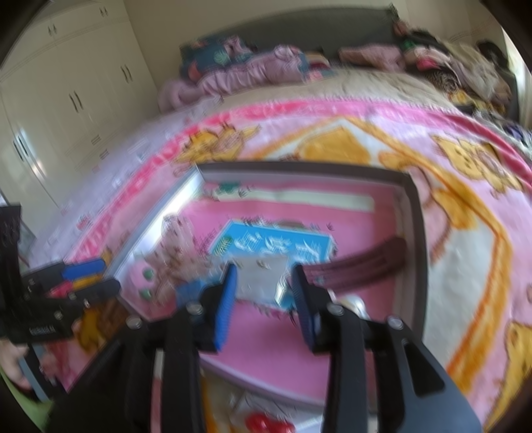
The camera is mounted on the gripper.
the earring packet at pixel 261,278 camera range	0.156 meters
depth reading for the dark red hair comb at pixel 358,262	0.157 meters
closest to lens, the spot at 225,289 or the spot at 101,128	the spot at 225,289
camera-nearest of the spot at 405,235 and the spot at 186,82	the spot at 405,235
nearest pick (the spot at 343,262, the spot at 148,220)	the spot at 343,262
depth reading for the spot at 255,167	0.271 meters
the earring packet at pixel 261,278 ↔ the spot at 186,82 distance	1.509 meters
